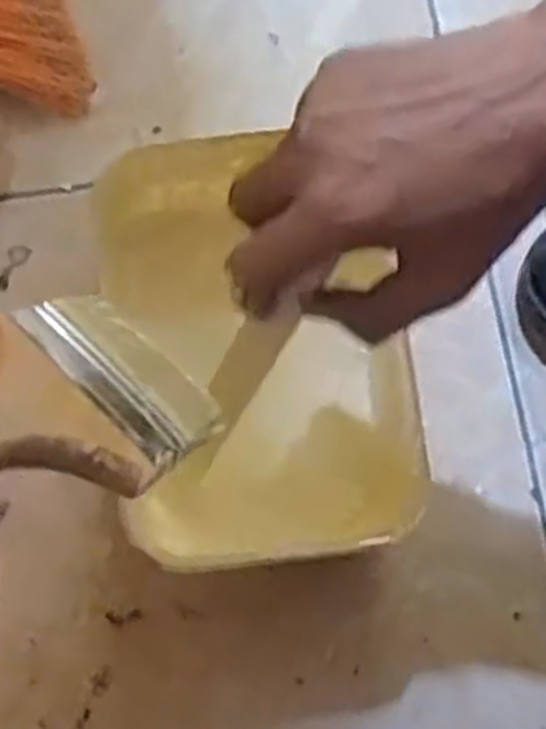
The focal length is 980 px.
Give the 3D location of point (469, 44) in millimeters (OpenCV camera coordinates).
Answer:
(68, -112, 343)

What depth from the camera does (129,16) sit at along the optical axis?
0.562m

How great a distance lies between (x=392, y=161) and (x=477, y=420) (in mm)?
236

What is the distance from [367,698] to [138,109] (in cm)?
33.9

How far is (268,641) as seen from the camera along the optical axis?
0.501 meters

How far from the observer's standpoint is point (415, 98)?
1.119 feet

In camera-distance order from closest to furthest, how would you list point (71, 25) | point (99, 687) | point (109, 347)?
1. point (109, 347)
2. point (99, 687)
3. point (71, 25)

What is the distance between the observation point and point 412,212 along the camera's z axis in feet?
1.100

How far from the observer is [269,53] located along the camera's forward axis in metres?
0.563

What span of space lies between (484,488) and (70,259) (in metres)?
0.255

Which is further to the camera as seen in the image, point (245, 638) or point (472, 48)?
point (245, 638)

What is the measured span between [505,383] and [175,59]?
26.1 cm

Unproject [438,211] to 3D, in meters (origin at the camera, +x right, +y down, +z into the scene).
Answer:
(0.056, -0.052, 0.336)

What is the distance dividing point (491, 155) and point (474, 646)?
0.275 metres

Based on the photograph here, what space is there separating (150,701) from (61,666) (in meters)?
0.048

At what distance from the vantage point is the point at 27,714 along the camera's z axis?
1.577 ft

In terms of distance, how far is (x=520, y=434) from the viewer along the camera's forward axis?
53.5 centimetres

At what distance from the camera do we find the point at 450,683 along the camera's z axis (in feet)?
1.648

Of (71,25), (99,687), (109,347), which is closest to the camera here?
(109,347)

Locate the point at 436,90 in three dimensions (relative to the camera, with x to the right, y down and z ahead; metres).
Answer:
(0.056, -0.095, 0.340)

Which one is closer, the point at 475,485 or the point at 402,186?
the point at 402,186

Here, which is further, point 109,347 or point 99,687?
point 99,687

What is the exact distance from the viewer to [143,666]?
492 millimetres
